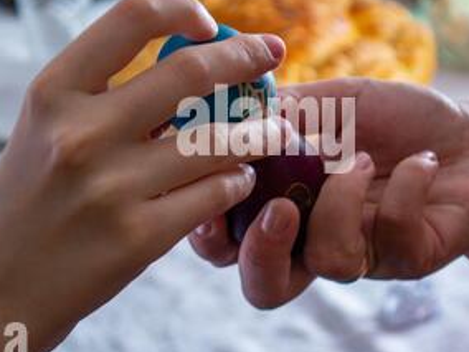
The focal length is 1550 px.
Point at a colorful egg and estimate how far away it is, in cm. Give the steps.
Pixel: (227, 96)
Edges: (159, 55), (265, 113)
Size in pixels = sqrt((265 - 159)^2 + (113 - 55)^2) = 121 px
Physical size ≈ 4.4 cm
Distance = focal length * physical size / size in pixels = 1550 * 4.4 / 121 = 56.4 cm
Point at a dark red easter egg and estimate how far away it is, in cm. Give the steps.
Pixel: (281, 185)
Edges: (232, 233), (319, 156)
Size in pixels = sqrt((319 - 232)^2 + (233 - 156)^2) = 116 px
Physical size ≈ 4.4 cm
Distance = focal length * physical size / size in pixels = 1550 * 4.4 / 116 = 58.8 cm
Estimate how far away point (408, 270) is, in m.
0.621
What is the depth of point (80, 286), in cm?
53.4
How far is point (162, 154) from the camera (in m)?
0.529
